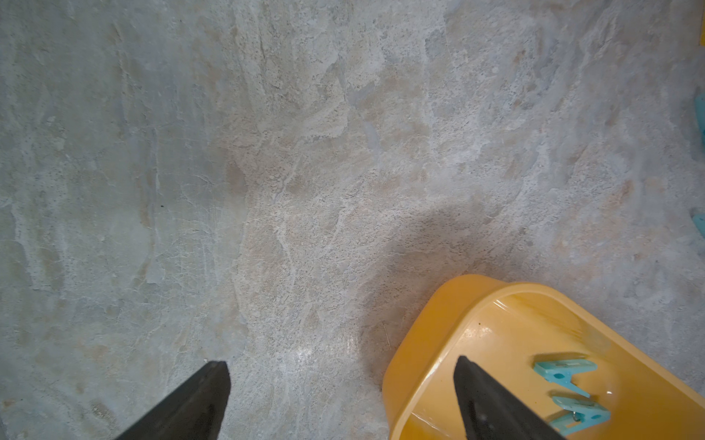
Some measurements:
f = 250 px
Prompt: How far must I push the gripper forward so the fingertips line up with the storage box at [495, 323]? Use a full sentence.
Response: Looking down the gripper's axis, the fingertips are behind the storage box at [495, 323] by 9.8 centimetres.

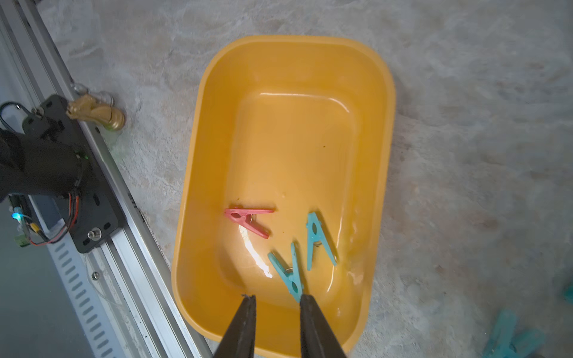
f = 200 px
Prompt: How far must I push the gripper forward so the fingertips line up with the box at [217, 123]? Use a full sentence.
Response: Looking down the gripper's axis, the fingertips are behind the box at [217, 123] by 16.5 centimetres.

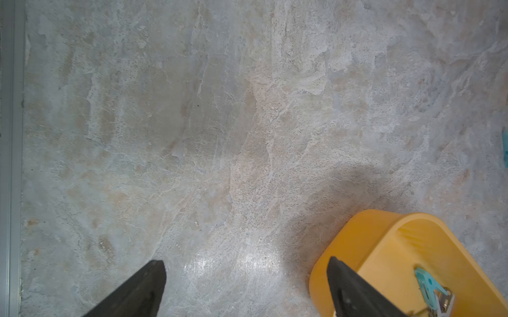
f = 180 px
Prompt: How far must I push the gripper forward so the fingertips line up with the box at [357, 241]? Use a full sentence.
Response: Looking down the gripper's axis, the fingertips are behind the box at [357, 241] by 6.8 centimetres.

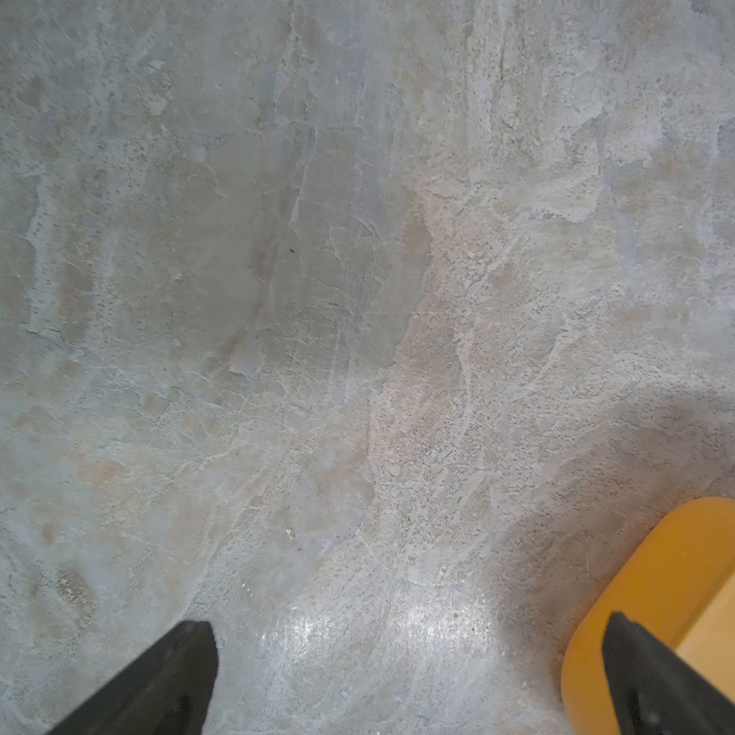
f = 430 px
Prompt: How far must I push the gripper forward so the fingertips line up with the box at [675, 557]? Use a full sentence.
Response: Looking down the gripper's axis, the fingertips are behind the box at [675, 557] by 7.8 centimetres.

